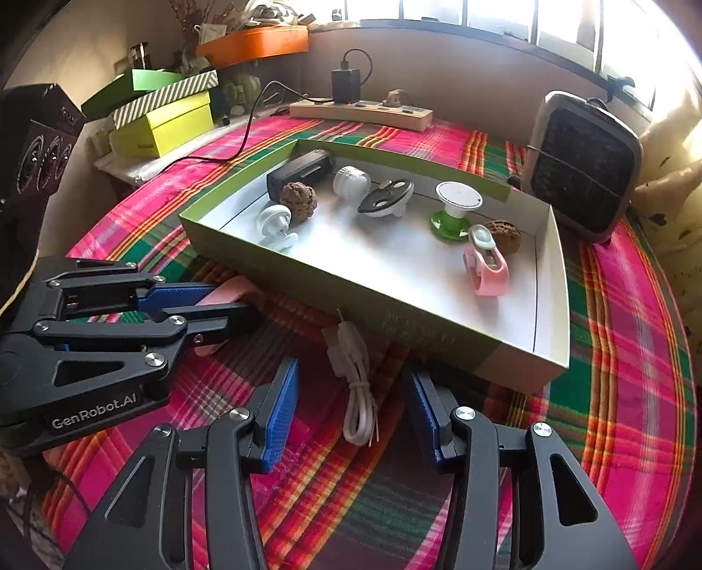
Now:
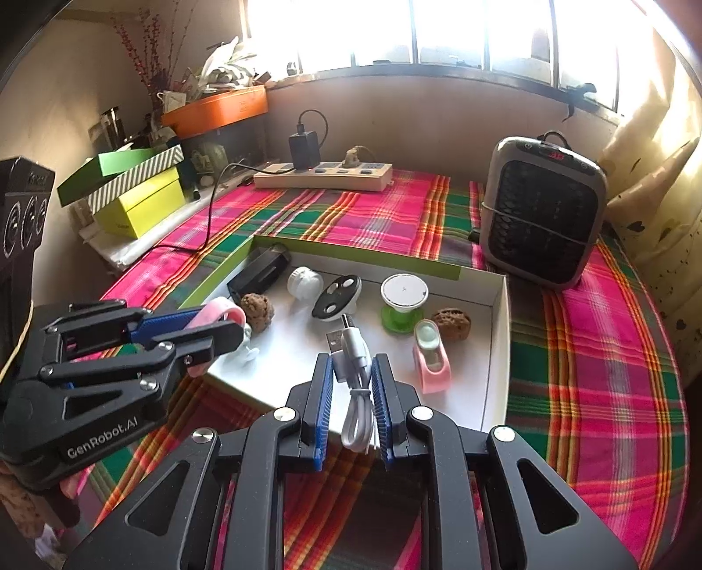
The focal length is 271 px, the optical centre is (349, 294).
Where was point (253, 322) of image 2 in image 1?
[295, 208]
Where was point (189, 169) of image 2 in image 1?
[219, 98]
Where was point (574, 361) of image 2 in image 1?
[608, 306]
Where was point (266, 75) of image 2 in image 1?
[311, 17]
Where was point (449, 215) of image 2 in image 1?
[488, 160]
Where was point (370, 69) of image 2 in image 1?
[417, 24]
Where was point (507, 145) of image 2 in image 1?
[555, 97]
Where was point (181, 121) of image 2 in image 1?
[218, 51]
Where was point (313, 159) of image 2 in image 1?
[353, 95]
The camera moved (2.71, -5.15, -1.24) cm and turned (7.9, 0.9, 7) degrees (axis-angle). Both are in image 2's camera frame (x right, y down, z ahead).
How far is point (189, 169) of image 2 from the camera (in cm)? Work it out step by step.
Match in image 1: (219, 98)
Lens distortion: too large to triangulate
Depth ≈ 54.6 cm
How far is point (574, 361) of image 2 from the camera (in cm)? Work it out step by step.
Match in image 1: (608, 306)
Lens distortion: too large to triangulate
Depth ≈ 16.0 cm
